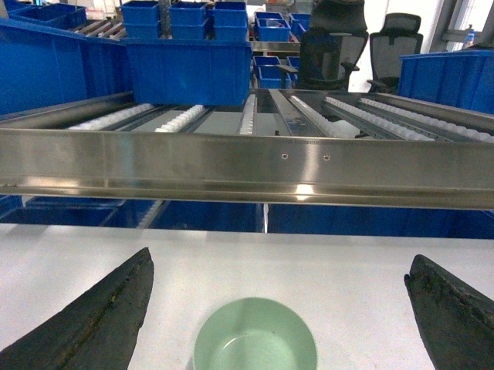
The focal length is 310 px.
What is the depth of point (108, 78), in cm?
90.8
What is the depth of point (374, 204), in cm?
45.5
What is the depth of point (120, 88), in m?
0.987
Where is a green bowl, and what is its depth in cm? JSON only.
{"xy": [255, 339], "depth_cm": 35.4}
